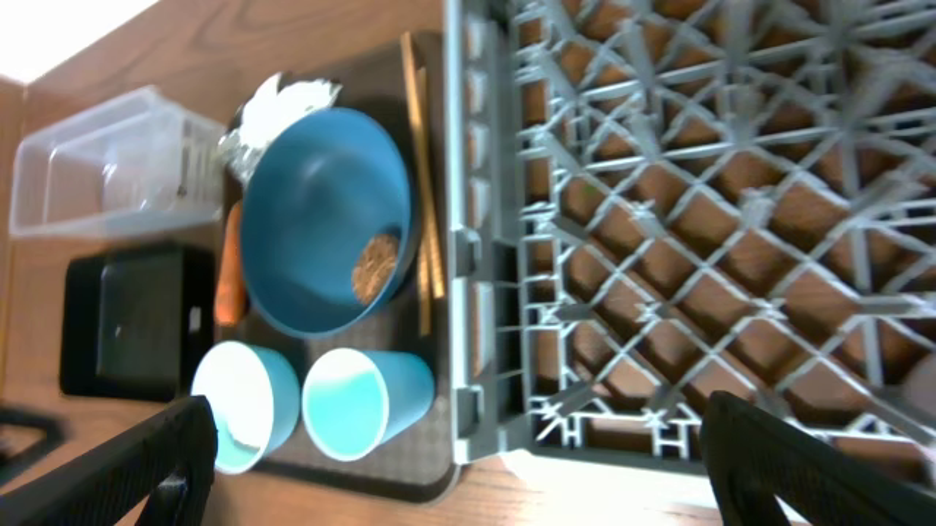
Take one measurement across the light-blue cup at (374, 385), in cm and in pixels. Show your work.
Actual size ≈ 9.8 cm
Endpoints: (307, 430), (417, 357)
Apparent size = √((417 - 307)² + (430 - 357)²) = 132 px
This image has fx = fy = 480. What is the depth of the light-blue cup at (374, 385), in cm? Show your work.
Depth = focal length · actual size / apparent size = 480 · 9.8 / 132 = 35.6 cm
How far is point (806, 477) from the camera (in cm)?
6.8
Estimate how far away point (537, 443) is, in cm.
33.7
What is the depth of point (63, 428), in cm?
26.0
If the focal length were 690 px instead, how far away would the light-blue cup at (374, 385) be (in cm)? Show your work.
Depth = focal length · actual size / apparent size = 690 · 9.8 / 132 = 51.2 cm
